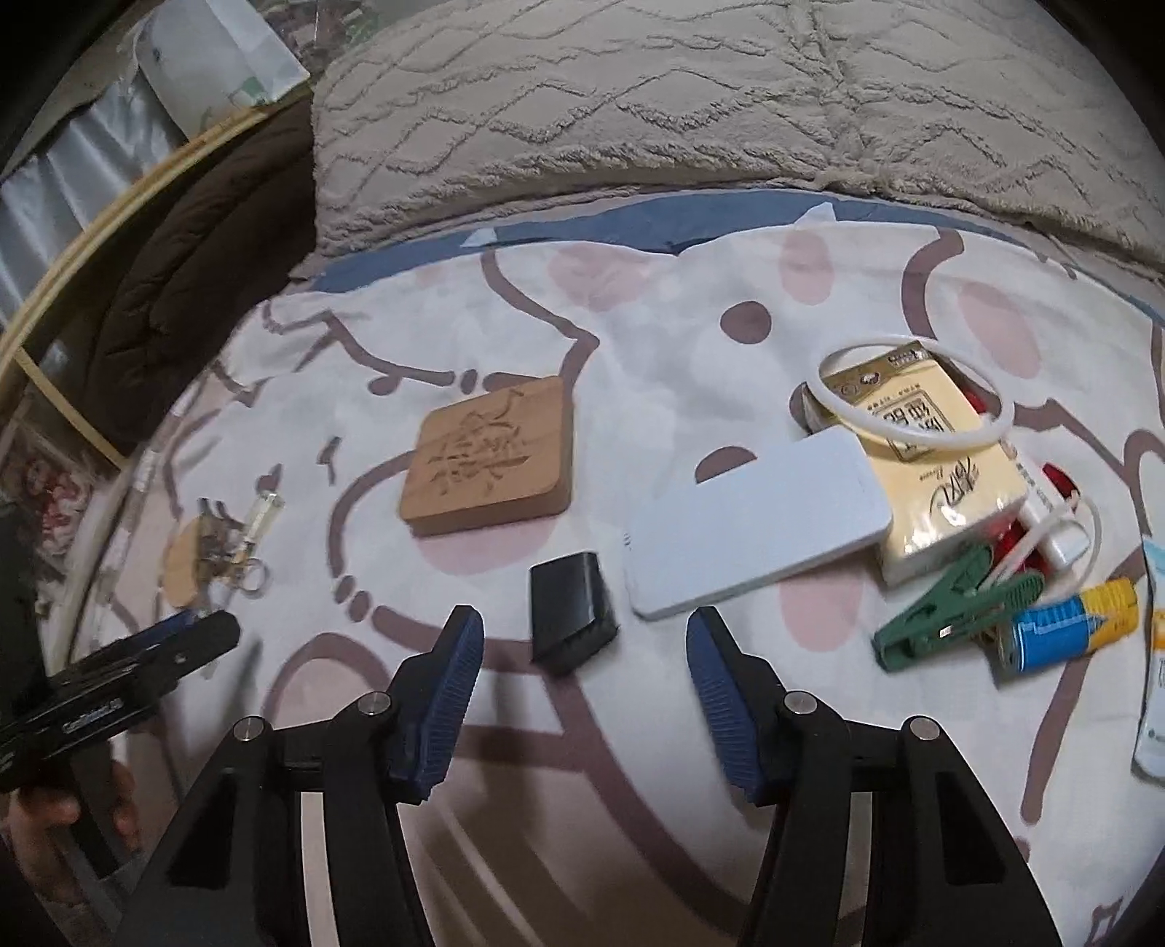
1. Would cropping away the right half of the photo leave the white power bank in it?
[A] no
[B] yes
[A] no
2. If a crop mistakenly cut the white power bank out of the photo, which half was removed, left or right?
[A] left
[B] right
[B] right
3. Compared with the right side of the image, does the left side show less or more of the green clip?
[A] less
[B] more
[A] less
